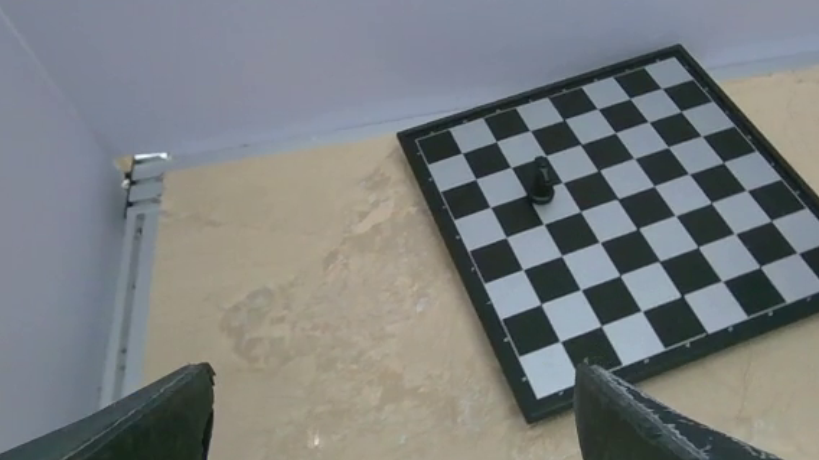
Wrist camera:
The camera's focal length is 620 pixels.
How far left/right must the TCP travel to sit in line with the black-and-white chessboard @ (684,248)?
8.9 inches right
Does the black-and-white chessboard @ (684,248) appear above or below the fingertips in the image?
above
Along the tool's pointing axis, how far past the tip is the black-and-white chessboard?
11.0 inches
